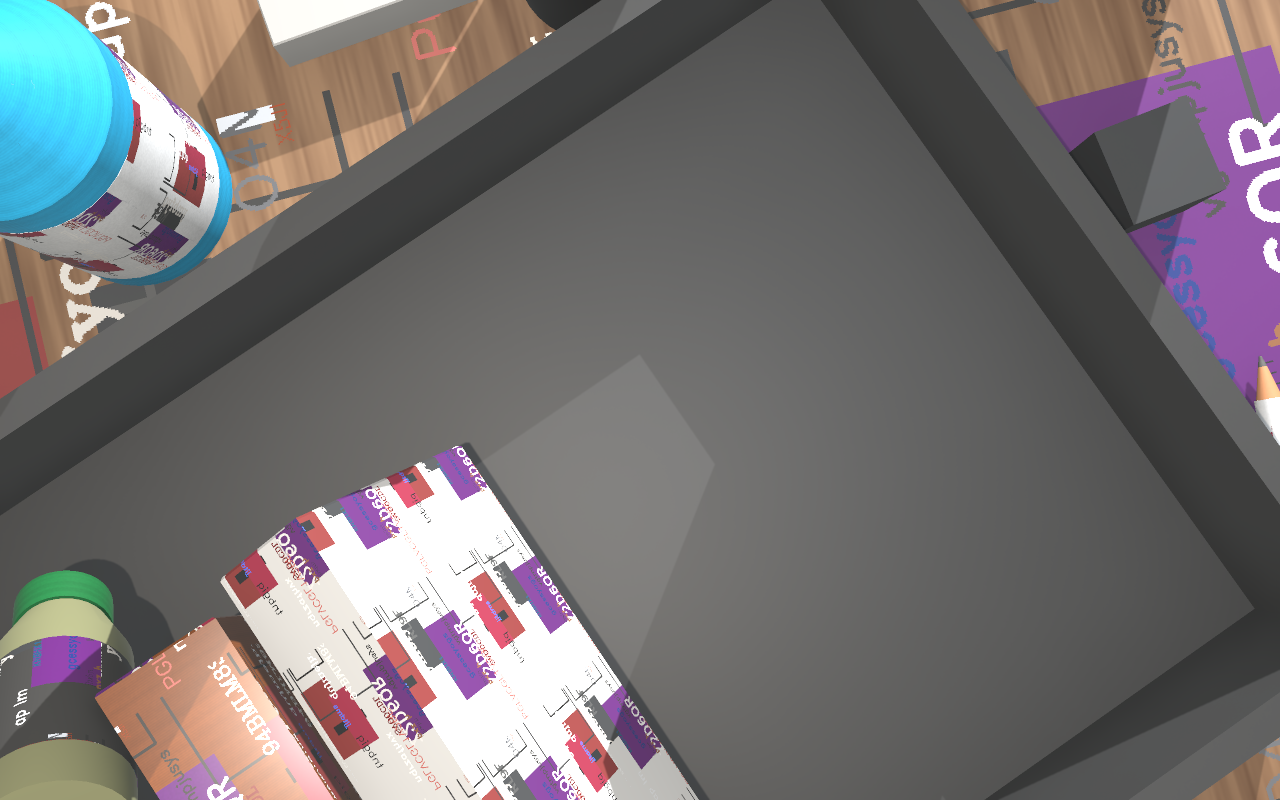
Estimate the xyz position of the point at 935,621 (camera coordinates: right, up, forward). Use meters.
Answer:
(0.105, -0.079, 0.457)

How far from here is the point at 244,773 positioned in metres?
0.363

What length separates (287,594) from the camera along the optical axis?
0.372 meters

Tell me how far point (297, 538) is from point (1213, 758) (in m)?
0.276

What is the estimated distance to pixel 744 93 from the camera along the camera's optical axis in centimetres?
47.2

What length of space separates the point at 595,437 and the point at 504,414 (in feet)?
0.111

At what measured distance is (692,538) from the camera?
0.459 meters

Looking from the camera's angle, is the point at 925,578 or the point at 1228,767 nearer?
the point at 1228,767

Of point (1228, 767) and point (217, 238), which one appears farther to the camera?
point (217, 238)

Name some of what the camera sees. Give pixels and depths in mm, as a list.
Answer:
- block (1150, 165): 438 mm

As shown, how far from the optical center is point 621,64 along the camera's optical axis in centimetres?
43.4

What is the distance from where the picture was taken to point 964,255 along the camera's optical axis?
467mm

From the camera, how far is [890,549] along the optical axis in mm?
459

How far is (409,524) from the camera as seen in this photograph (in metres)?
0.400

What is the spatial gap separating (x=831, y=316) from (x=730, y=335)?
0.037m

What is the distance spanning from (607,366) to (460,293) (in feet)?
0.195

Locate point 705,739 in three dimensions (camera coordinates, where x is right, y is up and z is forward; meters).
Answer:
(0.023, -0.120, 0.454)

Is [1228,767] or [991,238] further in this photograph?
[991,238]
